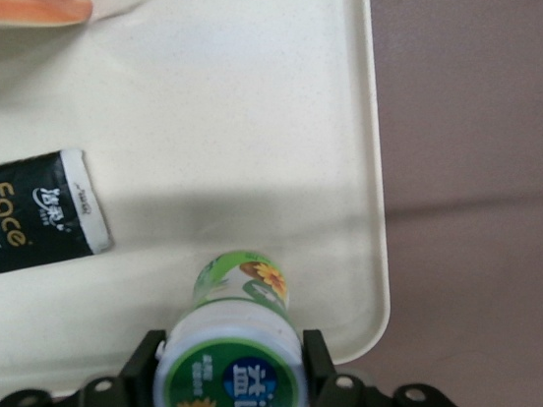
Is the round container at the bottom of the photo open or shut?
Shut
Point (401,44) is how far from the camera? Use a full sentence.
The distance from the camera to point (401,44) is 7.7 in.
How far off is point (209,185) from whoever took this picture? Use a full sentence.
The z-distance from the camera to point (209,185) is 8.1 in.
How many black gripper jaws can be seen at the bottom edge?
There are two black gripper jaws.
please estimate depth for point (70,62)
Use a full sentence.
The camera is separated from point (70,62) by 7.5 in.
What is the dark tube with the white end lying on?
It is lying on a cream-white tray with rounded corners.
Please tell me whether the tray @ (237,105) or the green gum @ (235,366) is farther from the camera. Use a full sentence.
As for the tray @ (237,105) and the green gum @ (235,366), the farther away is the tray.
